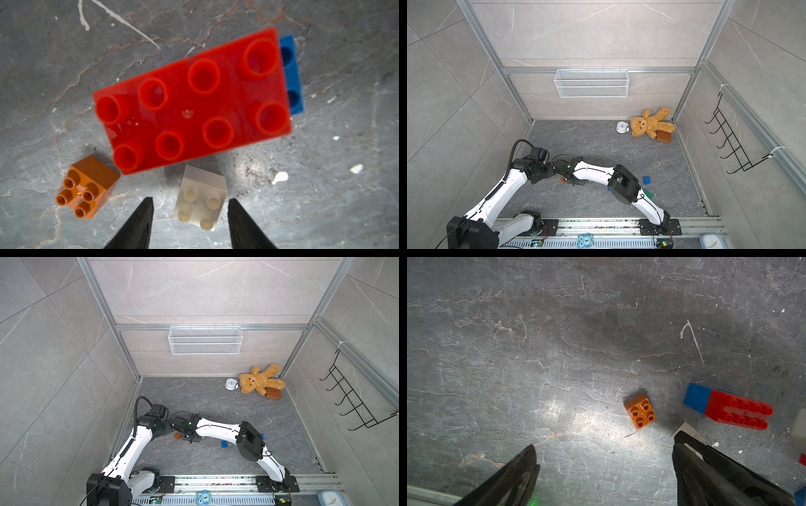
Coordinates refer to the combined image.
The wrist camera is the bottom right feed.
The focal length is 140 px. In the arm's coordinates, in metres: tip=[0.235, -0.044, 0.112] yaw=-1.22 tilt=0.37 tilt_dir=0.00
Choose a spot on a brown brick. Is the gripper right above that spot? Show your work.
Brown brick: at (640, 411)
Going straight down, the gripper lands at: (596, 406)
Error right in the picture ≈ 0.056 m
Error up in the picture ≈ -0.004 m
Picture right, in the arm's axes = (cos(yaw), sin(yaw)) = (cos(-1.22), sin(-1.22)) = (0.344, -0.939)
Picture up, in the arm's axes = (-sin(yaw), cos(yaw)) = (0.939, 0.344)
Move = error right · picture right + error up · picture up = 0.056 · (0.344, -0.939) + (-0.004) · (0.939, 0.344) = (0.016, -0.054) m
New position = tip + move = (0.235, -0.044) + (0.016, -0.054) = (0.251, -0.098) m
Distance to move = √(0.016² + (-0.054)²) = 0.056 m
Lined up (within 0.02 m)? 0.056 ≥ 0.02, so no
